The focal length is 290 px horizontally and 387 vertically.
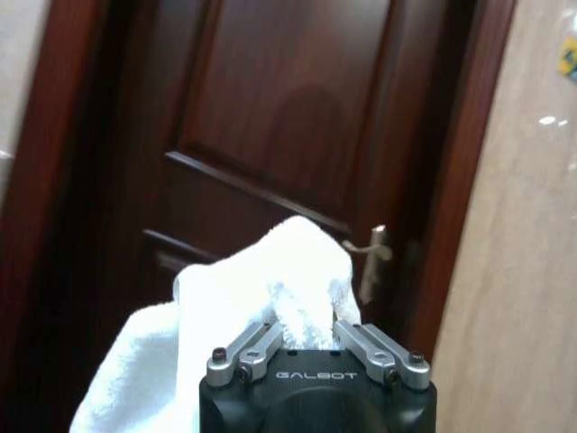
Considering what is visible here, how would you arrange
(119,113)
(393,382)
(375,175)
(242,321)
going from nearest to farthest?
(393,382)
(242,321)
(119,113)
(375,175)

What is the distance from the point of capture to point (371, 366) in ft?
0.41

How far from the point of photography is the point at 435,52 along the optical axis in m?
0.71

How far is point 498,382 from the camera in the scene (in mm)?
650

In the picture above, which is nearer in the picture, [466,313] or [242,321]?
[242,321]

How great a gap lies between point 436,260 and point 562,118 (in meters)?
0.40

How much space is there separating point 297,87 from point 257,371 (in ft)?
2.01

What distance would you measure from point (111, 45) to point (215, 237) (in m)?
0.34

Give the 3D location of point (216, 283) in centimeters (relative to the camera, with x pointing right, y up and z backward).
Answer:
(-4.9, -3.0, -18.8)

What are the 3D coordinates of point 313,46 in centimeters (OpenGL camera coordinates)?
(4.8, 30.2, -67.3)

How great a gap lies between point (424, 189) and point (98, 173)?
688 millimetres

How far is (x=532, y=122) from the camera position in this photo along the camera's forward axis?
64.8cm

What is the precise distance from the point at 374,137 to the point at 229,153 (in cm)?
34.2

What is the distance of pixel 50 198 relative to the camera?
49.0cm

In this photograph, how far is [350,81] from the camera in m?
0.69

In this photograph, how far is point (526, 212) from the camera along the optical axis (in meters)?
0.65

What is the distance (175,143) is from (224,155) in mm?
107

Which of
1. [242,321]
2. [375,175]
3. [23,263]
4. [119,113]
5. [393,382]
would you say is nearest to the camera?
[393,382]

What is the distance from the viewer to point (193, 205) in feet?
2.10

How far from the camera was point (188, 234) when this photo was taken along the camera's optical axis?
64.1 centimetres

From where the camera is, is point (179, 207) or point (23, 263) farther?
point (179, 207)

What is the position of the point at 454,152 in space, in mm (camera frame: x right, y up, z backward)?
(341, 107, -609)

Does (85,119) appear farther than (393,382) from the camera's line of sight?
Yes
